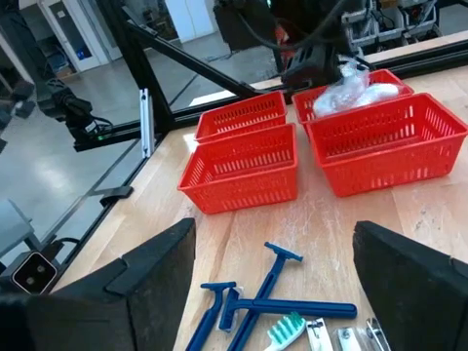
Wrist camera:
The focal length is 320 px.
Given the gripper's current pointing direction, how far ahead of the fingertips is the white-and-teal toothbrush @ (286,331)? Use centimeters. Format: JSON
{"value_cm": 9.6}

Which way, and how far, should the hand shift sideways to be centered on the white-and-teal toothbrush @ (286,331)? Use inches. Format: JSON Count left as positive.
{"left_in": -1.0}

